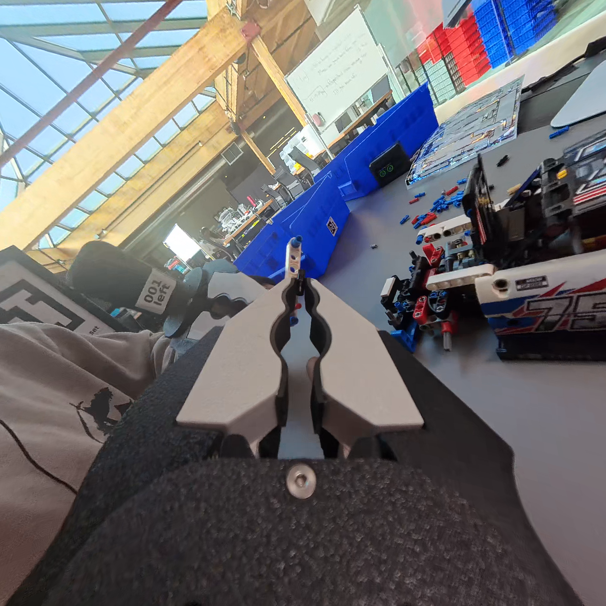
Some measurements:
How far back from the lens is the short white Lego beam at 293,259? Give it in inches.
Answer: 6.1 in from the camera.
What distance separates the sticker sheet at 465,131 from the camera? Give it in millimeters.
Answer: Its depth is about 428 mm.
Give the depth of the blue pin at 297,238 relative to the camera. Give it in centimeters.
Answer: The camera is 15.7 cm from the blue pin at 297,238.
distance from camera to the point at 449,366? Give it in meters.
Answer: Around 0.176 m.
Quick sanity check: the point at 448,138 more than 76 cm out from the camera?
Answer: no
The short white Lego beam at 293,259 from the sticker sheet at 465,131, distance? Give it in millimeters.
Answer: 471 mm
